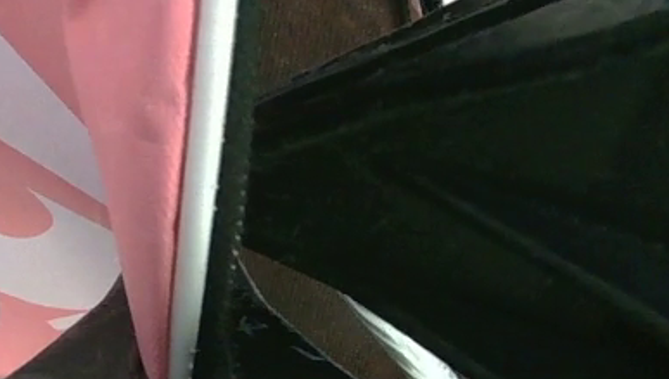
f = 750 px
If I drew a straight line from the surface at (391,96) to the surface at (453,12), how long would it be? approximately 1.6 centimetres
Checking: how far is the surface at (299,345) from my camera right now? approximately 9.4 centimetres
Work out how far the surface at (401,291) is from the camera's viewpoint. approximately 11.8 centimetres
